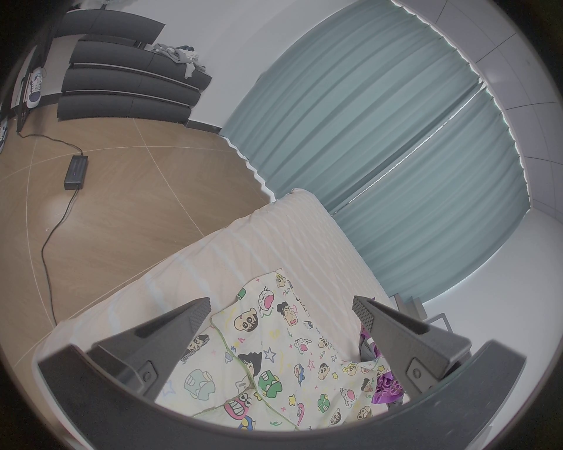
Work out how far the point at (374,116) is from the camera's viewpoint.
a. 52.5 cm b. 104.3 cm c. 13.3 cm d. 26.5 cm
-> b
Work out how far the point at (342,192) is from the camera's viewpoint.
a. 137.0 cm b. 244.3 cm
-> a
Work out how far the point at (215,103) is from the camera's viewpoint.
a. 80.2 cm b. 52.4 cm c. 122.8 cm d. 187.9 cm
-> c
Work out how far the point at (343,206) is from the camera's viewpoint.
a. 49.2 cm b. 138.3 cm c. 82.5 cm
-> b
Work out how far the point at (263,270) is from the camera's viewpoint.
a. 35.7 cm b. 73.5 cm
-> a
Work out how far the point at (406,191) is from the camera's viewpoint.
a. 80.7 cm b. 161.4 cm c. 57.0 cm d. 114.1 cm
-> d
